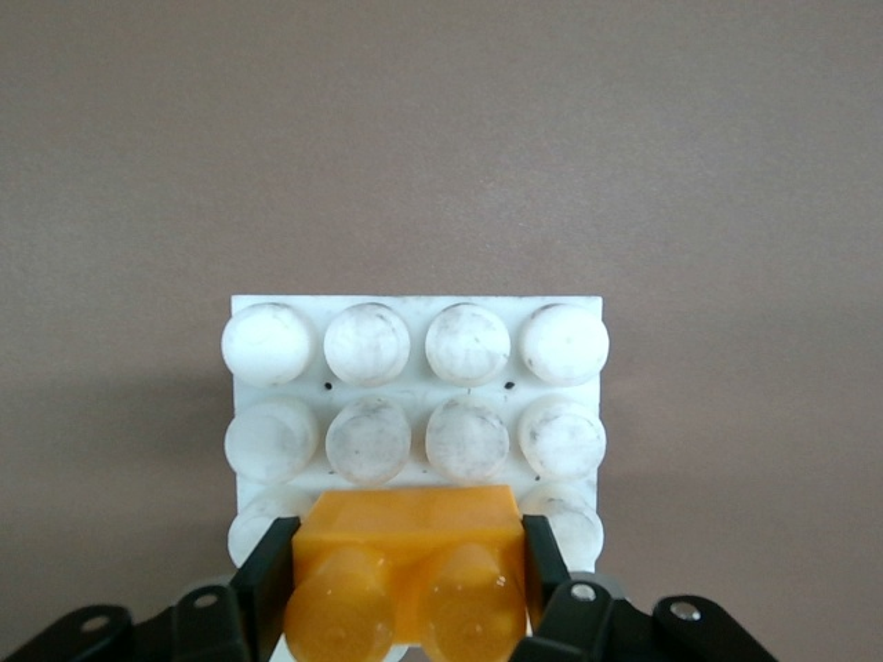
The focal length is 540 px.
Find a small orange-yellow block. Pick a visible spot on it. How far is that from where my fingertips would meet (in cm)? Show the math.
Where the fingertips would meet: at (412, 539), depth: about 16.4 cm
Small orange-yellow block: at (396, 566), depth: about 14.0 cm
Ahead = object depth - fingertip depth = 14.0 - 16.4 = -2.4 cm
Right of the fingertips: about -0.3 cm
Down from the fingertips: about -0.2 cm
Distance = sqrt(ahead^2 + right^2 + down^2) = sqrt((-2.4)^2 + (-0.3)^2 + (-0.2)^2) = 2.4 cm
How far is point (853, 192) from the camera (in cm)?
19.0
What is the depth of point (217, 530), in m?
0.19
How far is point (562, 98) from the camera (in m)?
0.18
